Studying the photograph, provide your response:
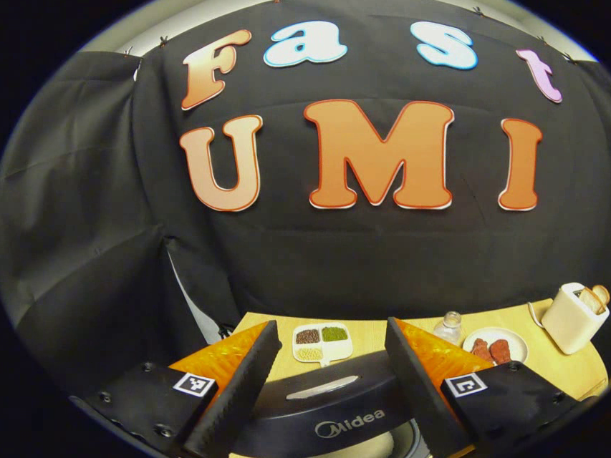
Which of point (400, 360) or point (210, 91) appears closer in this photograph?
point (400, 360)

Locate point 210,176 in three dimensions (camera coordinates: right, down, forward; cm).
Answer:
(-30.3, -18.7, 66.2)

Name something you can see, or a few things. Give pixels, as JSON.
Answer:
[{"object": "pot", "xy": [358, 451]}, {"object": "black rice cooker lid", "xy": [329, 409]}]

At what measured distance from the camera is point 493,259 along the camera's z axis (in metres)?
0.50

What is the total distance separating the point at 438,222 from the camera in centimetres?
51.5

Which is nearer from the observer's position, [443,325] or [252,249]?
[443,325]

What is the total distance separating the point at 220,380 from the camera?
7.5cm

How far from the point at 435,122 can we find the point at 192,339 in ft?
4.26

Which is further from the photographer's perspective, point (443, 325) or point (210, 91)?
point (210, 91)

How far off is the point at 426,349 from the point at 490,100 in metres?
0.68

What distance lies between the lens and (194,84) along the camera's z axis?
1.818 feet

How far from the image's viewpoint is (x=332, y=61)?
0.44 meters

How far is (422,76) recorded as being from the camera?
396mm

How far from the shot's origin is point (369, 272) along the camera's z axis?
0.61m

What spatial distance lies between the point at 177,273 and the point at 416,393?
100.2 cm

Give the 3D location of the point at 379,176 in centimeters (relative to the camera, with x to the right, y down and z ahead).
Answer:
(17.4, -14.4, 51.3)

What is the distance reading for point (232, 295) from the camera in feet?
3.17

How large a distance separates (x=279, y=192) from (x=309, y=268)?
26.8 centimetres
